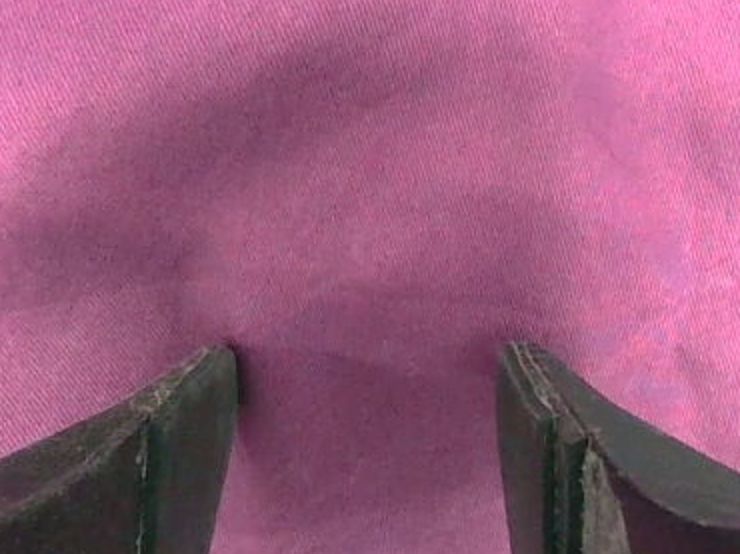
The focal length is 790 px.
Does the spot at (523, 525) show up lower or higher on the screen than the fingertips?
lower
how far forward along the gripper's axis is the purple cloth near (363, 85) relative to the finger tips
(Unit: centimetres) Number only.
3.3
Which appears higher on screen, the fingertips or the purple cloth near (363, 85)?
the purple cloth near (363, 85)
